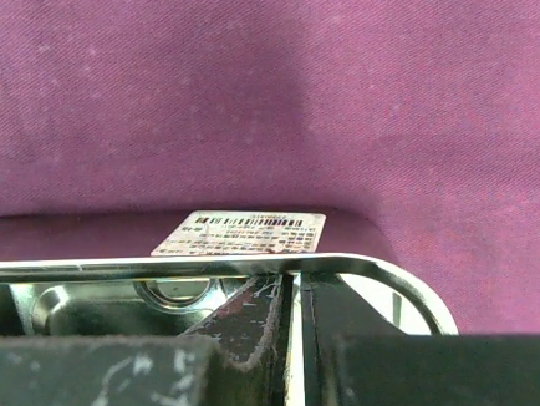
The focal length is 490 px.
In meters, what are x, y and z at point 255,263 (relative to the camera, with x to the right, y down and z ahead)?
(-0.003, 0.013, 0.111)

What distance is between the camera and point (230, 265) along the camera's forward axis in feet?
0.364

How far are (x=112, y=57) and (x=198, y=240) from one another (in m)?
0.055

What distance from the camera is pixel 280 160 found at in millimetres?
140

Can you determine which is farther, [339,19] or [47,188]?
[47,188]

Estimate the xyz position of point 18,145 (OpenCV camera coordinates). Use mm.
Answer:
(-71, -17, 144)

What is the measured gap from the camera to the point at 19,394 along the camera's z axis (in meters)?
0.034

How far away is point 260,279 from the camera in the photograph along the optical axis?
11.3 cm

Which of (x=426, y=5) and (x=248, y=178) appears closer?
(x=426, y=5)

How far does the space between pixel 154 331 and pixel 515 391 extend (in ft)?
0.469

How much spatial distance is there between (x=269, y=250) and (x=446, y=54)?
0.230 ft

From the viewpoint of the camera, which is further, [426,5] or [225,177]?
[225,177]

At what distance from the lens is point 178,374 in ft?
0.111

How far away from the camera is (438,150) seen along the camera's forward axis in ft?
0.443

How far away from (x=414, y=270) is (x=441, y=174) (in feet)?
0.105

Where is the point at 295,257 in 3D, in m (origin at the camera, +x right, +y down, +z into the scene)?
(0.006, 0.012, 0.111)

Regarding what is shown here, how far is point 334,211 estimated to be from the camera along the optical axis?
142mm

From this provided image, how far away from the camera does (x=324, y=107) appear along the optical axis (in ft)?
0.439

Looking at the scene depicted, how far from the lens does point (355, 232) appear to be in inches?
4.99

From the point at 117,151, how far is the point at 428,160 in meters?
0.089

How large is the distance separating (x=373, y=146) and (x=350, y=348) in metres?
0.107
